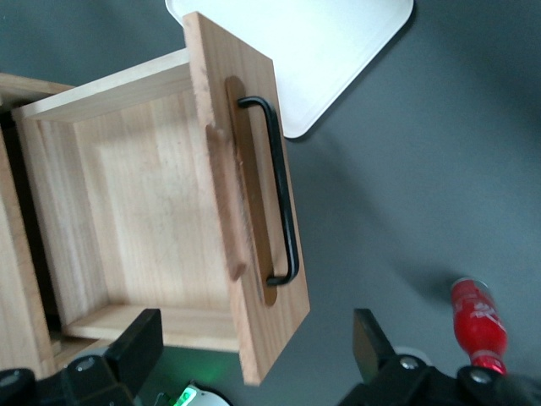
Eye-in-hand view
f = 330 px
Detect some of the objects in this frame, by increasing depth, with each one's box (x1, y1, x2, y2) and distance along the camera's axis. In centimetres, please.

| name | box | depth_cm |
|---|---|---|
| red bottle | [451, 278, 507, 375] | 34.6 |
| wooden drawer cabinet | [0, 74, 70, 377] | 36.1 |
| wooden drawer cabinet | [14, 14, 309, 384] | 41.4 |
| white tray | [166, 0, 413, 138] | 50.4 |

